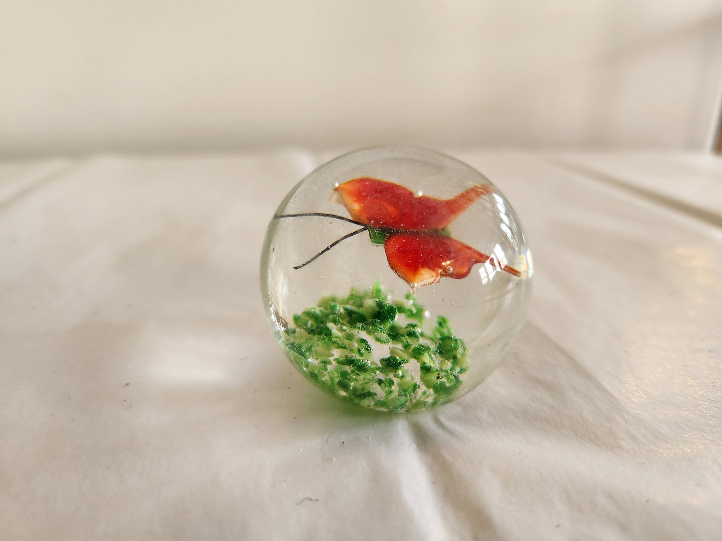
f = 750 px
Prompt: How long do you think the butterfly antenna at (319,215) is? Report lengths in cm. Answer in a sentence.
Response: Measured end to end, the butterfly antenna at (319,215) is approximately 2.0 centimetres.

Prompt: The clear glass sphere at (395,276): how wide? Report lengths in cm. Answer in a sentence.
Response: The width across the clear glass sphere at (395,276) works out to 5.8 centimetres.

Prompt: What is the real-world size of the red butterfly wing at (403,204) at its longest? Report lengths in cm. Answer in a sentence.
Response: At its longest, the red butterfly wing at (403,204) measures roughly 3.4 centimetres.

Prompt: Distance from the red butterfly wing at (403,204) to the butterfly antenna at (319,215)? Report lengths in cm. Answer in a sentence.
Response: Between the butterfly antenna at (319,215) and the red butterfly wing at (403,204), the distance is 1.9 centimetres.

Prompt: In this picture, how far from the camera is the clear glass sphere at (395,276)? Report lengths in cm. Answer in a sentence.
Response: From the lens, the clear glass sphere at (395,276) is about 15.5 centimetres away.

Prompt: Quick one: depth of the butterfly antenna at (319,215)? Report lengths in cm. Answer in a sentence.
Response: Measured from the camera, the butterfly antenna at (319,215) is 16.4 centimetres away.

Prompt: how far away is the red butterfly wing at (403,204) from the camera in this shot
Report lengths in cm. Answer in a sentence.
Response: The red butterfly wing at (403,204) appears at a camera distance of 15.9 centimetres.

